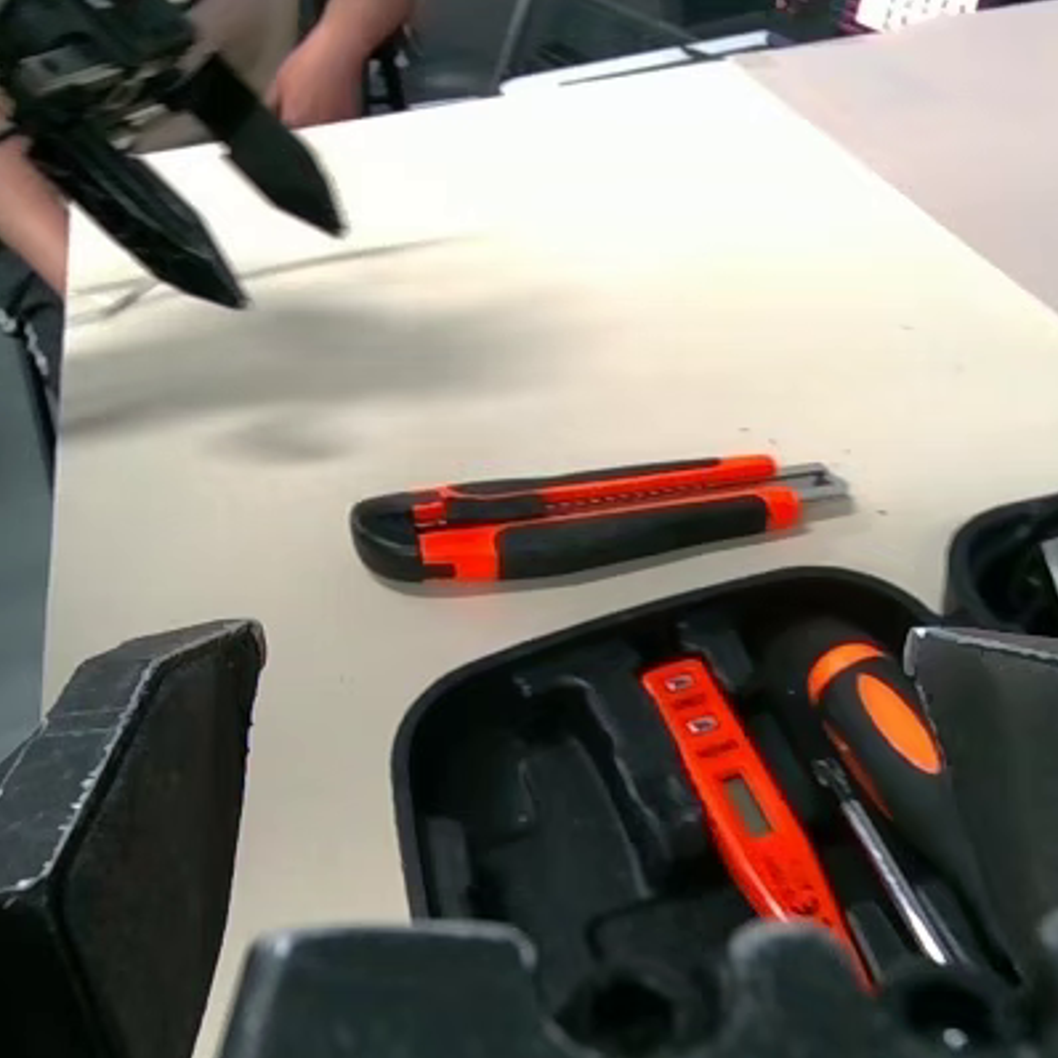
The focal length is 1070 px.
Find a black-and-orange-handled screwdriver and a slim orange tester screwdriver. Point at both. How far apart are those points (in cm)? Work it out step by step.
Black-and-orange-handled screwdriver: at (889, 774), depth ~ 23.6 cm
Slim orange tester screwdriver: at (729, 814), depth ~ 23.2 cm
Difference across the image ~ 3.7 cm
Depth difference = 23.6 - 23.2 = 0.4 cm
Straight-line distance = sqrt(difference across the image**2 + depth difference**2) = sqrt(3.7**2 + 0.4**2) = 3.7 cm
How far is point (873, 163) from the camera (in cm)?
52.9
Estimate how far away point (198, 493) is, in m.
0.366
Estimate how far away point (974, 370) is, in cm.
38.7
